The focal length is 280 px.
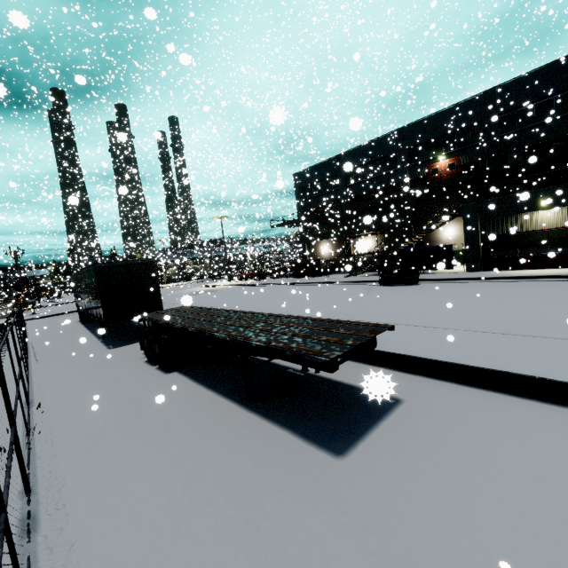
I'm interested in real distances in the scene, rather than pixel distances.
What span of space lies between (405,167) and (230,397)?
104ft

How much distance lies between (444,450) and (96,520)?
4.82 m

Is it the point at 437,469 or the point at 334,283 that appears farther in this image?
the point at 334,283

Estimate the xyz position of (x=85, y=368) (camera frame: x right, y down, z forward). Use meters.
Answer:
(-7.26, 3.10, 10.39)

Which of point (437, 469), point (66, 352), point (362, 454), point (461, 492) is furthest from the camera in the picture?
point (66, 352)

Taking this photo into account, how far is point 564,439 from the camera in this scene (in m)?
4.24

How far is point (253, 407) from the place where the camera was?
6344 millimetres

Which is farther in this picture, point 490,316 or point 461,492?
point 490,316

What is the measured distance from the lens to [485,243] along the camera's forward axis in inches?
791

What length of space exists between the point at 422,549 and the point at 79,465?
16.5 feet

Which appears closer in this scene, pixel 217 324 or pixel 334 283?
pixel 217 324

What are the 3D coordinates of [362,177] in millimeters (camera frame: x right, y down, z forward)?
(9636, -13121, 34844)

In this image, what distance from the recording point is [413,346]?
7496 mm

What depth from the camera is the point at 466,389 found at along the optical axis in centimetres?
598

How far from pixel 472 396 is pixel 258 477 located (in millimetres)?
4471

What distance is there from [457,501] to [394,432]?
1.45 metres

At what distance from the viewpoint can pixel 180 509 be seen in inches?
139

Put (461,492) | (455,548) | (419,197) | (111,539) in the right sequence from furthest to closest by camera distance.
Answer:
1. (419,197)
2. (461,492)
3. (111,539)
4. (455,548)

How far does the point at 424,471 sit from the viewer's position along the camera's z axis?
13.1 feet

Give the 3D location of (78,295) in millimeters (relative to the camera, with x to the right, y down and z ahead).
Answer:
(-15565, 908, 21516)

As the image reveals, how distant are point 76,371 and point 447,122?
3443 centimetres

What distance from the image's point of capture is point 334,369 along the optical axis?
483 centimetres

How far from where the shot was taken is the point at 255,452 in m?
4.79
